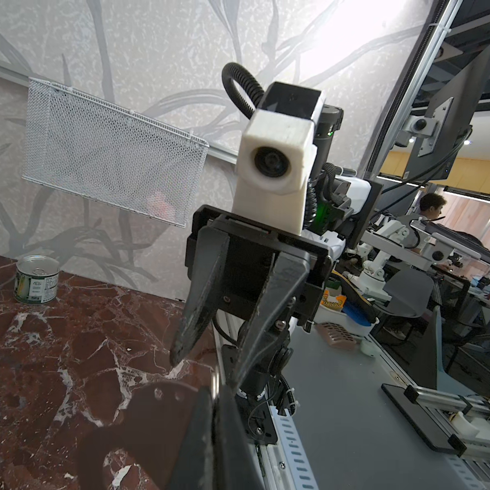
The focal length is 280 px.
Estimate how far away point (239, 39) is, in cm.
61.2
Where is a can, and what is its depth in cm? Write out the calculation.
Pixel: (35, 269)
Endpoints: (34, 304), (39, 255)
Apparent size = √((39 - 34)² + (304 - 255)²) = 49 px
Physical size ≈ 9.2 cm
Distance from the camera = focal length · physical size / apparent size = 280 · 9.2 / 49 = 52.6 cm
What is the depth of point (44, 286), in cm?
53.0
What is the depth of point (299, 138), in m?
0.131
